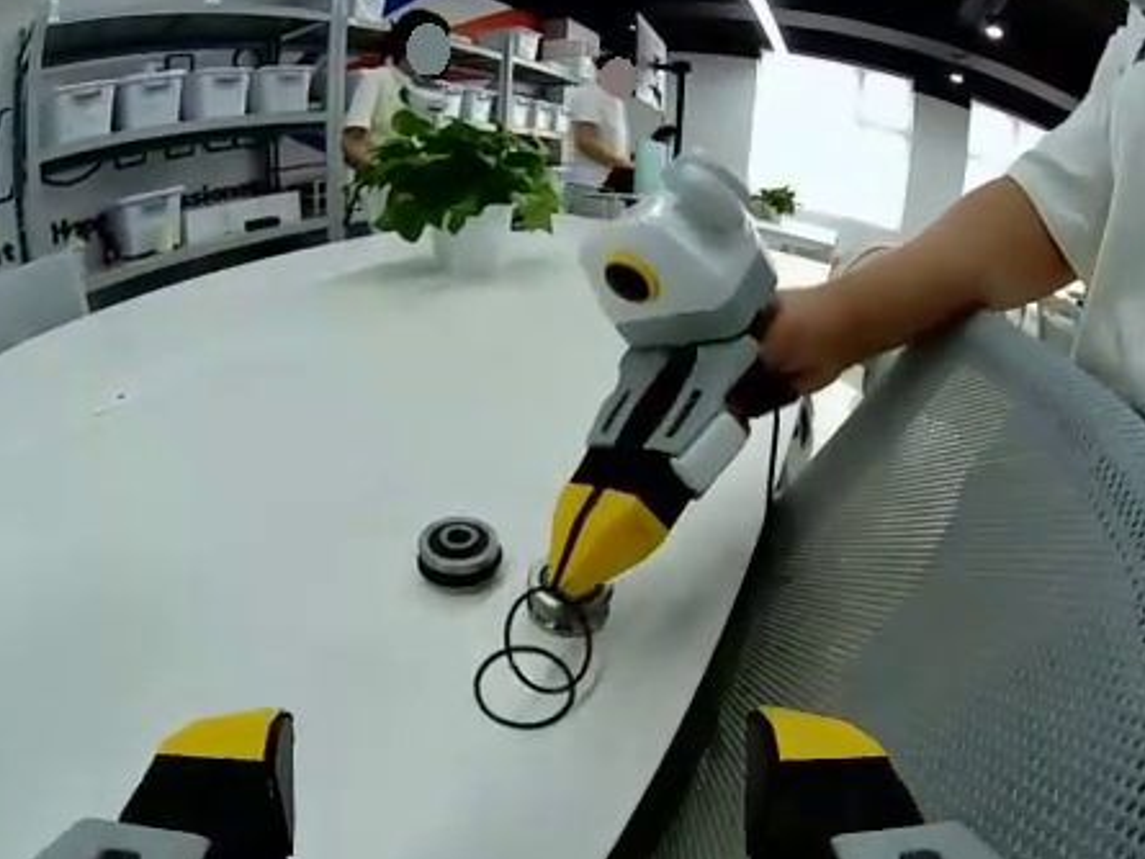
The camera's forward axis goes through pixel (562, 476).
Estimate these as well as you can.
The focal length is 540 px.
[request] Using a camera-centered coordinate system with x right, y down, z forward, where is the potted plant, in inches?
[reply] [-5.5, -19.5, 31.6]
[request] pos of the metal wheel relative to cam, x right, y down, z forward, in inches
[reply] [-1.7, 1.6, 10.6]
